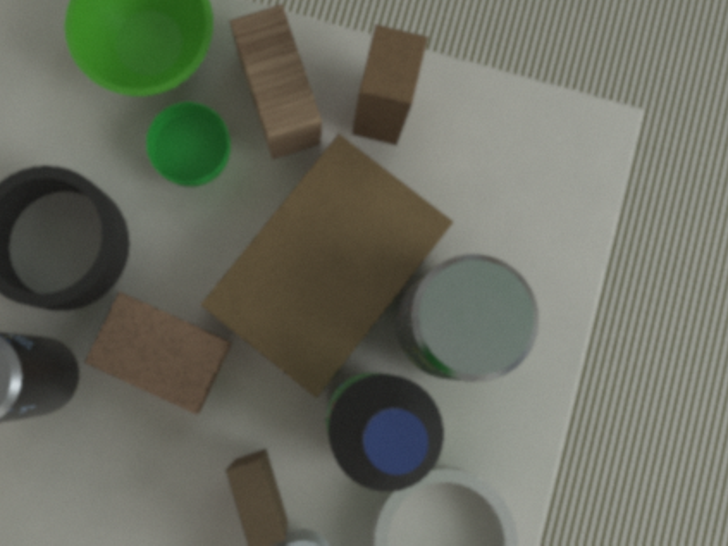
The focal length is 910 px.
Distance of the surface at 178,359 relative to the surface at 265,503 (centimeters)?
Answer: around 11.6 centimetres
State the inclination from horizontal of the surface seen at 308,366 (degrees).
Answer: around 0°
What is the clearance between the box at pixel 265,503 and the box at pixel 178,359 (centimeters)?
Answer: around 3.9 centimetres
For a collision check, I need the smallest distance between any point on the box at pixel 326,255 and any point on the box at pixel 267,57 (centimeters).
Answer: around 1.0 centimetres
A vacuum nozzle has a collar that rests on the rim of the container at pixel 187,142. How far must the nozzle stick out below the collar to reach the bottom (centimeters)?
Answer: around 1.8 centimetres
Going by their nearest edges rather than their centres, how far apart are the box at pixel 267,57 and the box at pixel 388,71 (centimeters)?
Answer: around 2.3 centimetres
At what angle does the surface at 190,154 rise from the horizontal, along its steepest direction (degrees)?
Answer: around 0°
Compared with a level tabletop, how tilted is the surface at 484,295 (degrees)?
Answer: around 0°
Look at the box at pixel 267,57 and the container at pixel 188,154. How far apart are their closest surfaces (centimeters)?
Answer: around 2.3 centimetres
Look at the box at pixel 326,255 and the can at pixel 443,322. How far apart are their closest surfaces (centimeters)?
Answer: around 0.5 centimetres
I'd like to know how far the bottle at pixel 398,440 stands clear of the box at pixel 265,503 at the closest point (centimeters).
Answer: around 4.3 centimetres
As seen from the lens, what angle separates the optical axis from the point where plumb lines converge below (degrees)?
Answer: around 7°
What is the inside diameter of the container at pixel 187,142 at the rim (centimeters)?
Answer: around 5.5 centimetres
